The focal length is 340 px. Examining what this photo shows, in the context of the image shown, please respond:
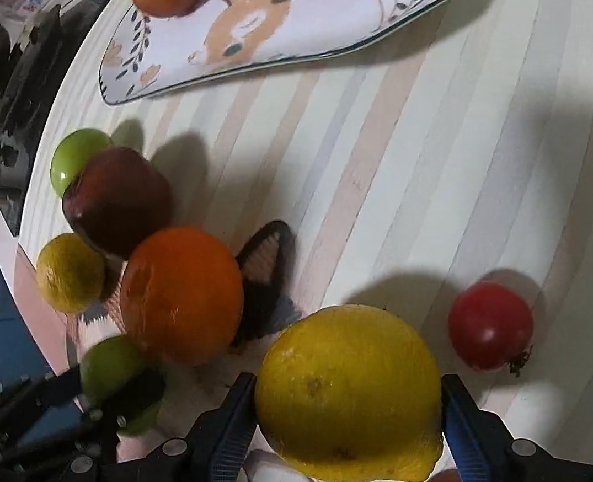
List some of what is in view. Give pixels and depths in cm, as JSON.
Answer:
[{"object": "yellow lemon", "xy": [350, 395], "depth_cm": 7.3}, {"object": "tabletop", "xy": [571, 138], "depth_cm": 10.0}, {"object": "patterned plate", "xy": [378, 6], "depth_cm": 13.7}]

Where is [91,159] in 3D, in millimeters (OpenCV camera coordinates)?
(-108, -46, 153)

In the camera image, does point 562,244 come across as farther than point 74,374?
No

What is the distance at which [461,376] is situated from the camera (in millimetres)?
113

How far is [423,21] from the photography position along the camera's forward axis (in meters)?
0.13

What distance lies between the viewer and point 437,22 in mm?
130

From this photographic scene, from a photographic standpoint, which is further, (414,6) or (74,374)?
(74,374)

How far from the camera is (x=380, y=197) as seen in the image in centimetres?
13.6

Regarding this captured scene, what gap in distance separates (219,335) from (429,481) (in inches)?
4.36

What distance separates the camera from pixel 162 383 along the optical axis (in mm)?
158

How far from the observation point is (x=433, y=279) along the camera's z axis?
0.12 m

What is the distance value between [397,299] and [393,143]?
0.07m

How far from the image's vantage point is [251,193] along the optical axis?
0.542ft

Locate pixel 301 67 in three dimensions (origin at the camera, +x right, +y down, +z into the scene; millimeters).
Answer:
(0, -90, 161)

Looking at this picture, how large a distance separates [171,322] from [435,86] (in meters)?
0.15

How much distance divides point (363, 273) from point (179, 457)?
98mm

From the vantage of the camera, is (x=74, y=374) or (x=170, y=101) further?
(x=170, y=101)

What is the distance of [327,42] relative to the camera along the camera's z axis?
5.55 inches
